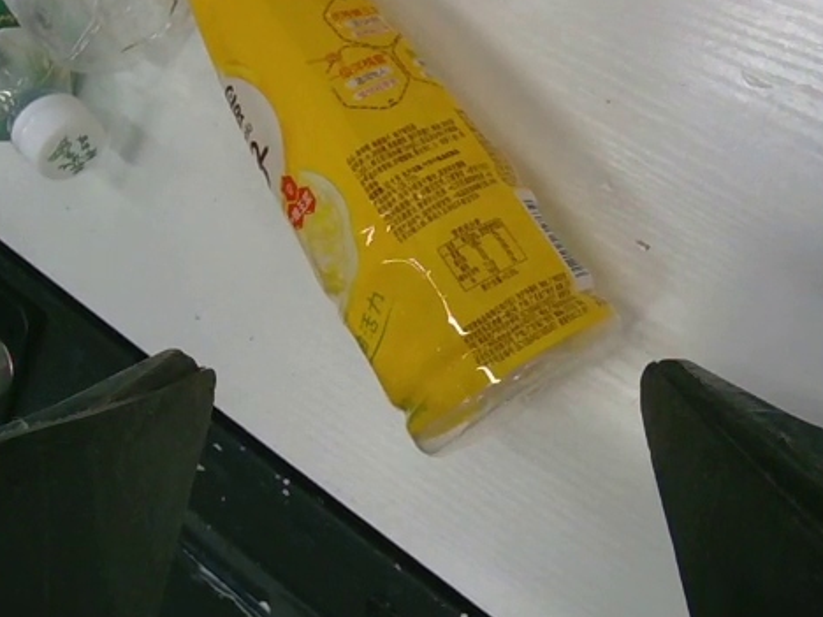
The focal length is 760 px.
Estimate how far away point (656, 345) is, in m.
0.238
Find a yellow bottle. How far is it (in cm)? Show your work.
Position in the image: (384, 173)
Endpoints: (269, 180), (427, 71)
Apparent size = √((427 − 269)² + (180 − 71)²) = 192 px
Physical size ≈ 5.5 cm
Depth = focal length × physical size ÷ apparent size = 760 × 5.5 ÷ 192 = 21.8 cm
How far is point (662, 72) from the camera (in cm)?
22.9
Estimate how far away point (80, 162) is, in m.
0.306
